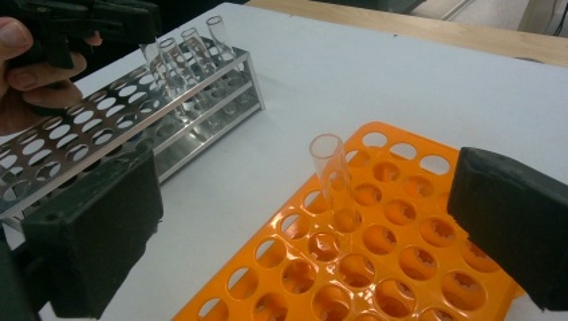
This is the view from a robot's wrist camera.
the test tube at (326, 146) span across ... 14 millimetres.
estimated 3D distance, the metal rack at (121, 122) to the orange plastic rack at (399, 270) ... 246 millimetres.
